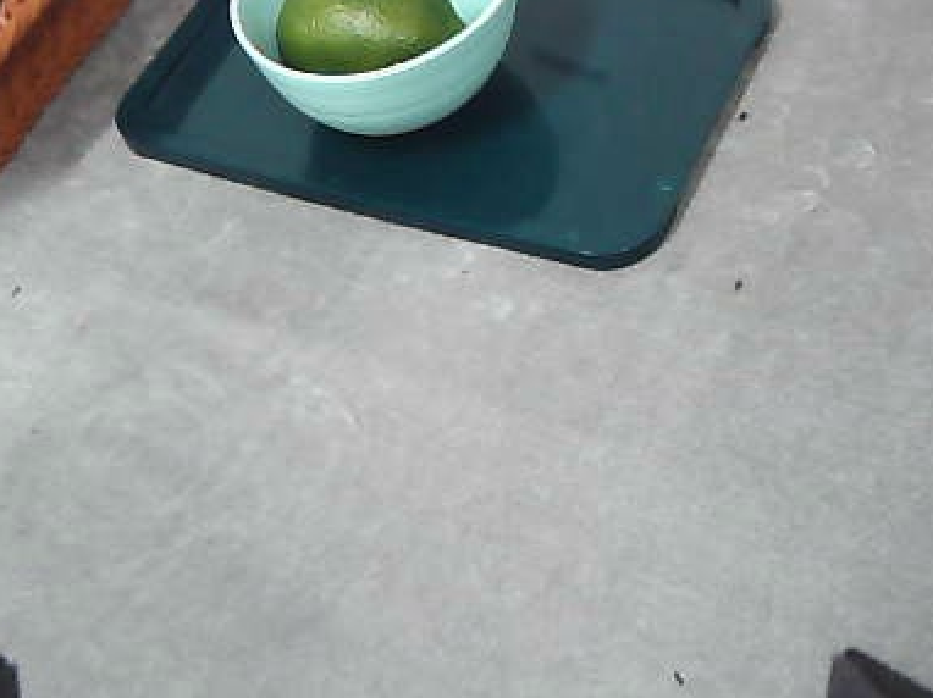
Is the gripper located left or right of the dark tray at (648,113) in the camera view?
left
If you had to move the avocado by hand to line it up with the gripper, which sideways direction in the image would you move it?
right
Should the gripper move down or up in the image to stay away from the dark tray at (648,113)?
down
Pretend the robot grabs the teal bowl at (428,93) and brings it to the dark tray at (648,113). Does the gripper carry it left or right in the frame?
right
